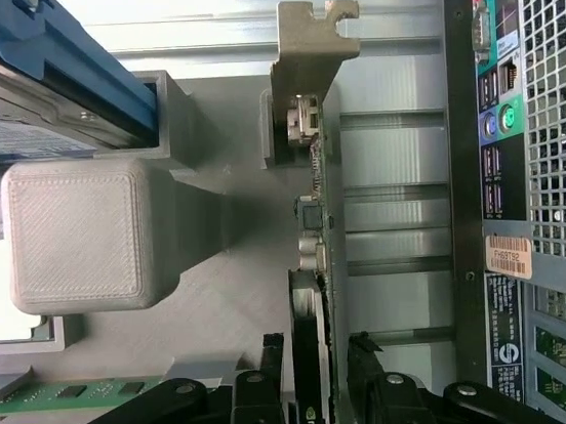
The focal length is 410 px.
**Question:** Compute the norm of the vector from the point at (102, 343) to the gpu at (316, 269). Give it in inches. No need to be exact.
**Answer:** 6

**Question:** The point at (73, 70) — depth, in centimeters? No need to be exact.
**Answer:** 11

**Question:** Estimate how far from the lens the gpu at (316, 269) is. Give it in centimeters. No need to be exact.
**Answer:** 14

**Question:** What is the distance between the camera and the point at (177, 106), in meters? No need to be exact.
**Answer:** 0.19

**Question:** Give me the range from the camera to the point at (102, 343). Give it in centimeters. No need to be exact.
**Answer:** 22

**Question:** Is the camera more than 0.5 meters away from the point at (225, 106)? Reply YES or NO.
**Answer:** NO

